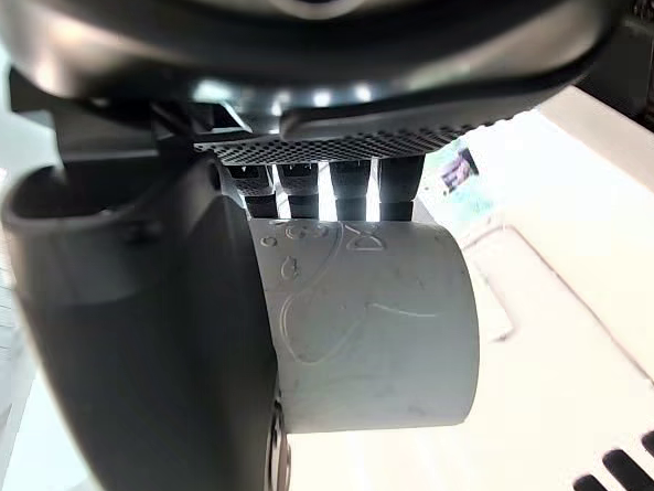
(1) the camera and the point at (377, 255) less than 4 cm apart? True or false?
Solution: False
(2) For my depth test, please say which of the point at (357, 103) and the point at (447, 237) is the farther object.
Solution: point at (447, 237)
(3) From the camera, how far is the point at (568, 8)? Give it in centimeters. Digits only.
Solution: 3.9
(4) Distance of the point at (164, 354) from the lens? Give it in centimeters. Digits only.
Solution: 4.6
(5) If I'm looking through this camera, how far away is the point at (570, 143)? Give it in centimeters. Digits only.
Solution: 37.3
